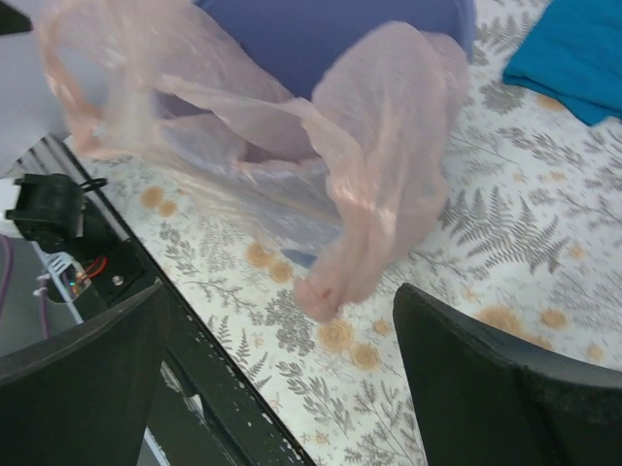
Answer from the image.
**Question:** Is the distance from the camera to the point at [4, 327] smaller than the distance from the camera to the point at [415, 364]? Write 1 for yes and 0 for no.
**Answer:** 0

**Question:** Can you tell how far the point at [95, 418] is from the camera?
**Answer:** It's 8.6 centimetres away.

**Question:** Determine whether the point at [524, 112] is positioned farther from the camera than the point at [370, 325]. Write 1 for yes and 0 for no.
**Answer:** 1

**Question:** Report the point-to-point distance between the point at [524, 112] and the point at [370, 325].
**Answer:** It's about 34.0 centimetres.

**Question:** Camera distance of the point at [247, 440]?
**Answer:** 45.6 centimetres or so.

